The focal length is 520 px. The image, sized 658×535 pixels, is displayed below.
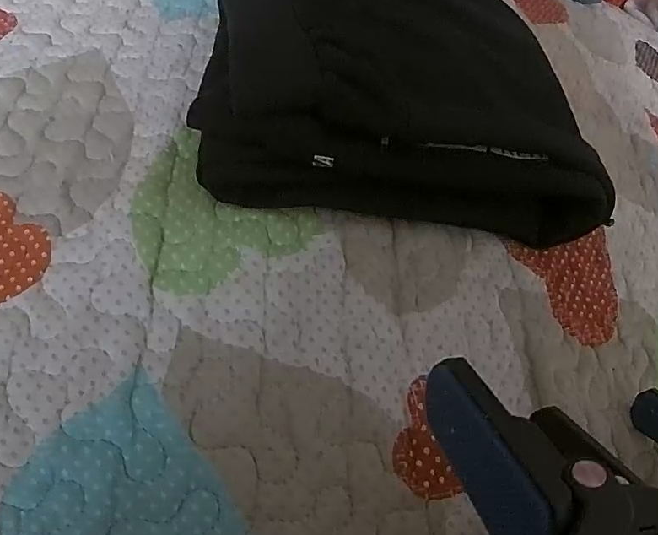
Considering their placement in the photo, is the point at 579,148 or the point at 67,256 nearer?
the point at 67,256

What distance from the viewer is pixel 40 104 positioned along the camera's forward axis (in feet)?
0.73

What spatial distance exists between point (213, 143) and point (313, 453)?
4.95 inches

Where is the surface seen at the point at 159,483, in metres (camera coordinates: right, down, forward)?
(-0.049, 0.069, 0.148)

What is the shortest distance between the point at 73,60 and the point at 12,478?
0.22 m

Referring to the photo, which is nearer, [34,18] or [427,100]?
[427,100]

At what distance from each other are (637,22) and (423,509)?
1.993 ft

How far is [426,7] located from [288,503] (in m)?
0.24

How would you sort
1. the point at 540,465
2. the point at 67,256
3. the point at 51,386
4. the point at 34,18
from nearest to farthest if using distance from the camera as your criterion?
the point at 540,465 < the point at 51,386 < the point at 67,256 < the point at 34,18

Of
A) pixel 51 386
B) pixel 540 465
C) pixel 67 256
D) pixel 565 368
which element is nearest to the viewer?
pixel 540 465

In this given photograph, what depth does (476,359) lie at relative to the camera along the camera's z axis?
200 mm

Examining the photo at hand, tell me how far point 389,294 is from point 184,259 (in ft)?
0.27

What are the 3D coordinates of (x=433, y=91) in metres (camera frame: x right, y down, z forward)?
(0.046, -0.071, 0.206)

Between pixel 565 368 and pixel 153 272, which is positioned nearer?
pixel 153 272

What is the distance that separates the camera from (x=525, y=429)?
0.09 meters

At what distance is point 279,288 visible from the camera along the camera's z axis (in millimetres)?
197

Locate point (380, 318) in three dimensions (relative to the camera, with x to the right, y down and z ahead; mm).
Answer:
(20, 20, 199)

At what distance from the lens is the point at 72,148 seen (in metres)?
0.21

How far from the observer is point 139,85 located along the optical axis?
0.24 metres

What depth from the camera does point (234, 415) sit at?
0.547ft

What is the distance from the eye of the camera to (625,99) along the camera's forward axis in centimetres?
38.2

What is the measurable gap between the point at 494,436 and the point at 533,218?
168 millimetres

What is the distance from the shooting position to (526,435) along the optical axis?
0.09m
